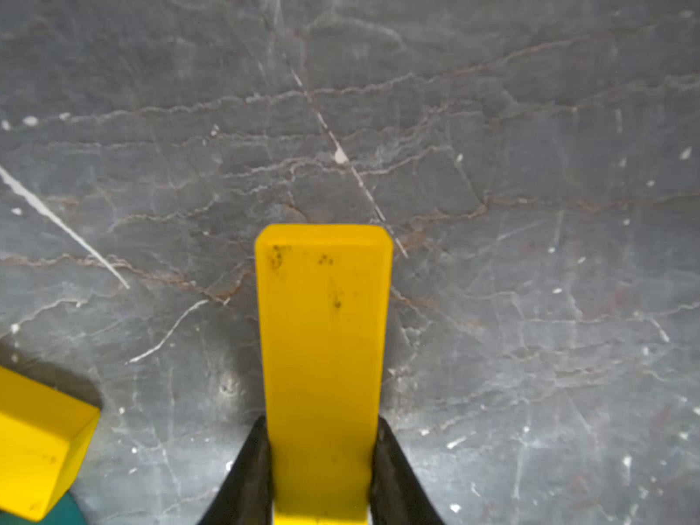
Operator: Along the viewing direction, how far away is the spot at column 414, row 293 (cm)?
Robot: Approx. 9.7 centimetres.
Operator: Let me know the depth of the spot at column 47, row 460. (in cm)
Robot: Approx. 8.0 centimetres.
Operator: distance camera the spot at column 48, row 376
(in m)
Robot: Approx. 0.089 metres.
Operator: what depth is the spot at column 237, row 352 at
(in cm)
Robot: Approx. 9.4 centimetres.
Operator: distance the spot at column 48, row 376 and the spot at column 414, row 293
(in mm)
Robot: Approx. 122 millimetres.
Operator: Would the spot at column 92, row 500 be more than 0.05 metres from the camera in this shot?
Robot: Yes.
